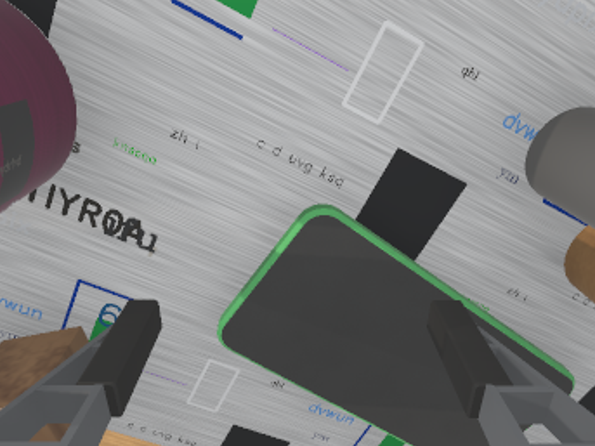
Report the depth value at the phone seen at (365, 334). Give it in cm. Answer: The phone seen at (365, 334) has a depth from the camera of 18.8 cm.
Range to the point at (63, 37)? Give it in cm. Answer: From where the picture was taken, the point at (63, 37) is about 14.7 cm away.
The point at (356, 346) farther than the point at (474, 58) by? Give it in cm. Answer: The depth of the point at (356, 346) exceeds that of the point at (474, 58) by 3.3 cm.
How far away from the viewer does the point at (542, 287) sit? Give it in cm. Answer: The image puts the point at (542, 287) at a depth of 19.4 cm.
